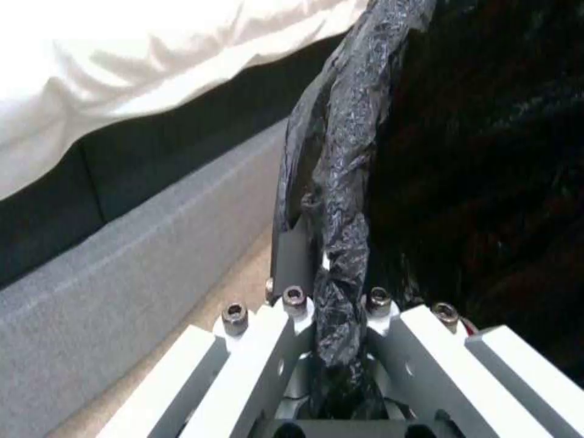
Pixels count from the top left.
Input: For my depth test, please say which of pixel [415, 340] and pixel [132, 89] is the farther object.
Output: pixel [132, 89]
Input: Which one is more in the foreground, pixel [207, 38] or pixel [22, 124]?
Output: pixel [22, 124]
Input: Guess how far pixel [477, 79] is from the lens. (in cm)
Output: 15.9 cm
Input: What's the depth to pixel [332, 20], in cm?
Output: 53.2 cm
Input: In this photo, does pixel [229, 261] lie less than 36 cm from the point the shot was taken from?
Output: no
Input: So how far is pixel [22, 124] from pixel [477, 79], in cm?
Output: 33.4 cm
